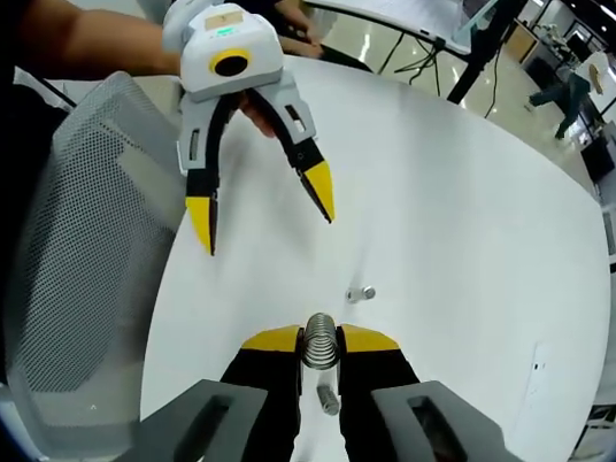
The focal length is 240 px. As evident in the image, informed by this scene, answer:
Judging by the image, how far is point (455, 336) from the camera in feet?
0.80

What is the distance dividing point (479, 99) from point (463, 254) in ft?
7.41

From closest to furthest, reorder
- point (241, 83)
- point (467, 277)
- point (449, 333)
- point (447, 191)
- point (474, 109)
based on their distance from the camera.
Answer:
point (241, 83), point (449, 333), point (467, 277), point (447, 191), point (474, 109)

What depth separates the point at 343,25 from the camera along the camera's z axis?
170.6 centimetres

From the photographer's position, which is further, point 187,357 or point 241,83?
point 187,357

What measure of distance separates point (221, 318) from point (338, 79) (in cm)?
40.8

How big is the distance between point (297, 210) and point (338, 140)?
0.12 metres

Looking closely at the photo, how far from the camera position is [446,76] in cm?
154.5

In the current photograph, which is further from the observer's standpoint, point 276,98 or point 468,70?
point 468,70

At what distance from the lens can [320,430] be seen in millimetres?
200

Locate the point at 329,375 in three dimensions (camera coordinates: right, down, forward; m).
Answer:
(0.022, 0.151, 0.224)

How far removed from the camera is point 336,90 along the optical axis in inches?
14.03

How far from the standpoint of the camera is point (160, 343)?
0.22 meters

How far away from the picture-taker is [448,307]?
255 mm

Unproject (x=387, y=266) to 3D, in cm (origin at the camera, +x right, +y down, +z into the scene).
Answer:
(9.1, 4.0, 26.7)

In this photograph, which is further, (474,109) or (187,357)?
(474,109)

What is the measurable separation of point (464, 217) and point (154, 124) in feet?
1.36

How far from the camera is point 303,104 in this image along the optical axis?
0.587 feet

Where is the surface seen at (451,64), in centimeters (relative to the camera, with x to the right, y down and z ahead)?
(138.6, -159.8, 165.1)

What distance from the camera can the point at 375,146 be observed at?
12.65 inches

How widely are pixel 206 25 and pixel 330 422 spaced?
1.200 feet

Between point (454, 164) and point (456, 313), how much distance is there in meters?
0.23

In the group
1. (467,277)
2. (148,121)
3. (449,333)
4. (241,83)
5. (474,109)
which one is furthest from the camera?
(474,109)
